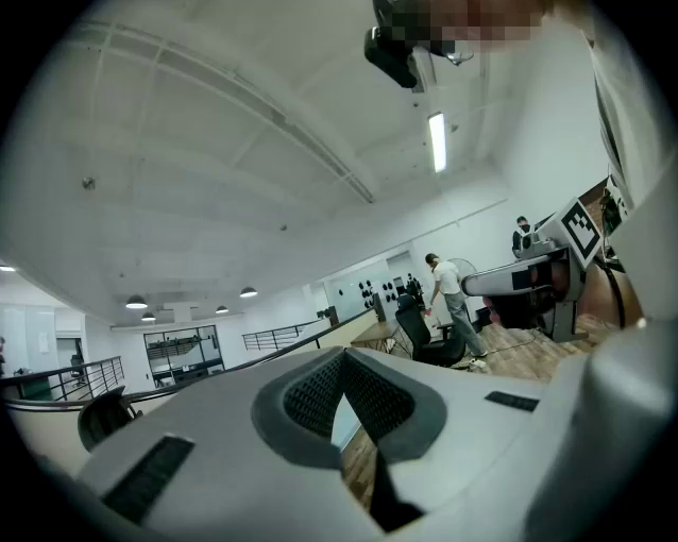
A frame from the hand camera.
[request] Which is nearer to the camera, would you say: point <193, 284> or point <202, 214>?
[reply] Point <202, 214>.
[request] 2 m — is point <410, 184> closer than that to the camera? True or false?
[reply] False.
[request] distance from point <230, 253> to point <193, 284>?
[reply] 2.35 m.
[request] What depth does the camera see point <258, 243> at?
[reply] 4.45 m.
[request] I'd like to know which is nearer the camera: point <441, 205> or point <230, 253>.
[reply] Point <441, 205>.
[request] I want to know how far point <396, 344> is from the camera.
[reply] 3.35 m.
[request] Distance from point <441, 205> to point <410, 184>?
[reply] 0.88 m.
